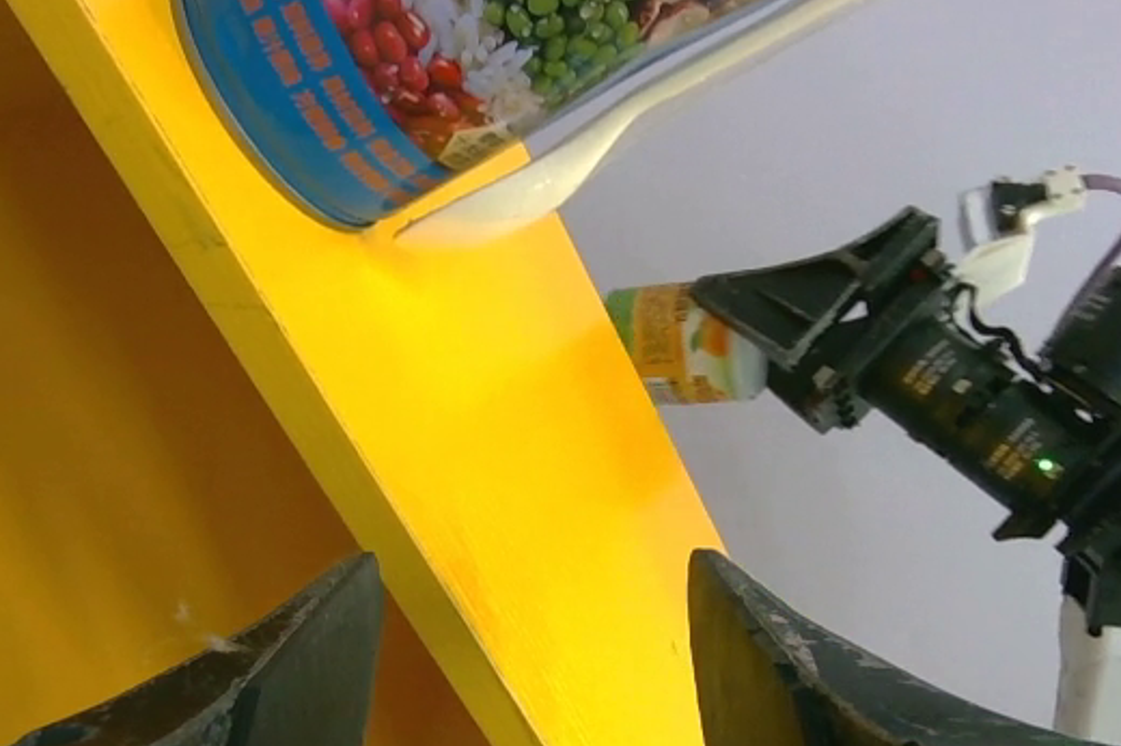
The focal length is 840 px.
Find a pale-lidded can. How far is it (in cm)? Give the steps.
Location: (690, 356)
Edges: (682, 283), (691, 401)
Span in the image = sqrt((691 - 682)^2 + (401 - 283)^2) = 118 px
Physical span: about 6.9 cm
Depth = focal length * physical span / span in the image = 840 * 6.9 / 118 = 49.1 cm
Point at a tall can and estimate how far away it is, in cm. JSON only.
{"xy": [369, 70], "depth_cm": 15.2}
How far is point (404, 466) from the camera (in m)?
0.18
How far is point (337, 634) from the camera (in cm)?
11.5
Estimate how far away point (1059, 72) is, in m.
0.68
